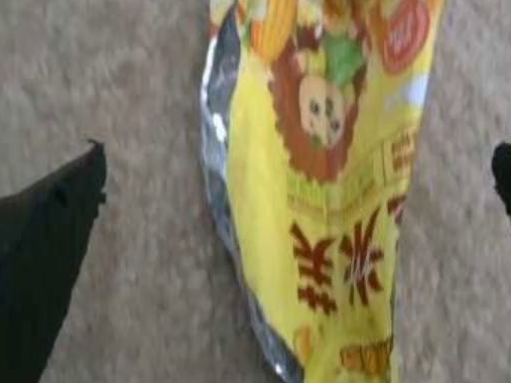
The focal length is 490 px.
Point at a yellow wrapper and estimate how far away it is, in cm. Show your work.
Pixel: (323, 209)
Edge pixels: (206, 189), (402, 213)
Apparent size = sqrt((402 - 206)^2 + (213 - 189)^2) = 197 px
Physical size: about 6.1 cm
Depth = focal length * physical size / apparent size = 490 * 6.1 / 197 = 15.2 cm
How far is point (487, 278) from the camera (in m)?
0.180
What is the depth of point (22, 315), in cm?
8.8
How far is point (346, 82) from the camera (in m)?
0.161
